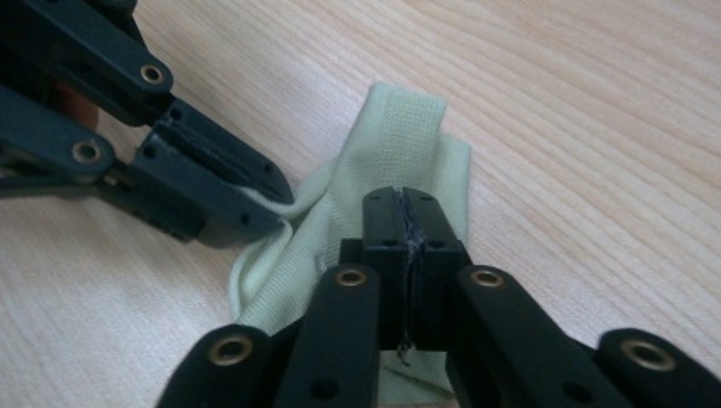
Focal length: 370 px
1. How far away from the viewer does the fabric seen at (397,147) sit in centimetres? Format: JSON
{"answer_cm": 9.9}
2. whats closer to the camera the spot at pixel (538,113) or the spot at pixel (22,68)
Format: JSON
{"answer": "spot at pixel (22,68)"}
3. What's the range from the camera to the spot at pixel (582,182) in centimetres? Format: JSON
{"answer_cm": 13.1}
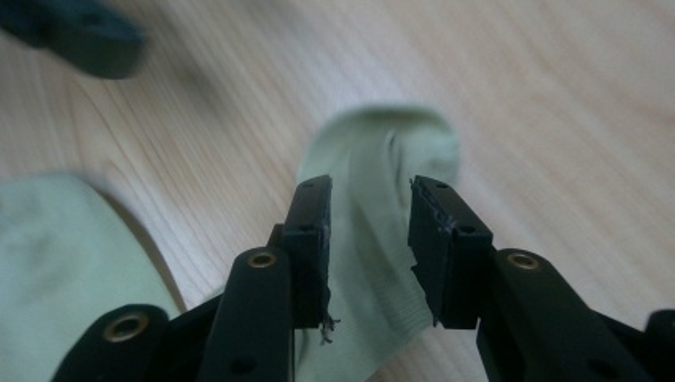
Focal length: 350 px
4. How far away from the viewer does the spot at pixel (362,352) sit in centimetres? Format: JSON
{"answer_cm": 12.2}
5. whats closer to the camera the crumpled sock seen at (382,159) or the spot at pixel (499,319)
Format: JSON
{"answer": "spot at pixel (499,319)"}
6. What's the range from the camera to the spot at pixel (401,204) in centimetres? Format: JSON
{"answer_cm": 13.8}
